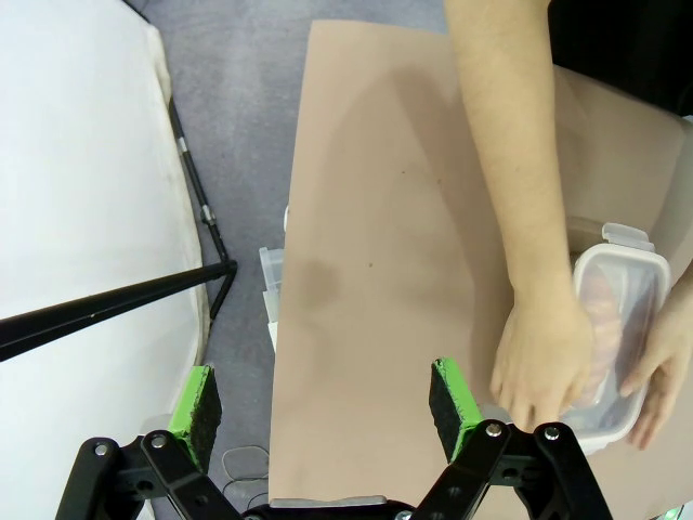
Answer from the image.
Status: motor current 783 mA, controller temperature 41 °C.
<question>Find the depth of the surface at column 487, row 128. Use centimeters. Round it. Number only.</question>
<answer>24</answer>
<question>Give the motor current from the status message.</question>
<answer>The motor current is 783 mA.</answer>
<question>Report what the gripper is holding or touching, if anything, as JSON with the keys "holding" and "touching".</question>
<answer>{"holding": null, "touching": null}</answer>
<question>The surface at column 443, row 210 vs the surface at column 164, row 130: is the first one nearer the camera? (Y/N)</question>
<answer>Y</answer>
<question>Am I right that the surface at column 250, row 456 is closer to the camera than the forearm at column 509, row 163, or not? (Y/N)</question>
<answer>N</answer>
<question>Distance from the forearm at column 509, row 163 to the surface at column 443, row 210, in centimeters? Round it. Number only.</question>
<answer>10</answer>
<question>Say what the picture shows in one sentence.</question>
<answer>A person's hands are around a clear-lidded container on a brown surface, with an open black and green gripper in the foreground.</answer>
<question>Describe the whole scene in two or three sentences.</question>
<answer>A brown, paper-like surface fills the middle of the view, and a person reaches in from the right with both hands at a pale container with a clear lid. To the left are a grey floor, a large white panel and some black poles. The black jaws of a gripper with green-edged tips stand open along the bottom.</answer>
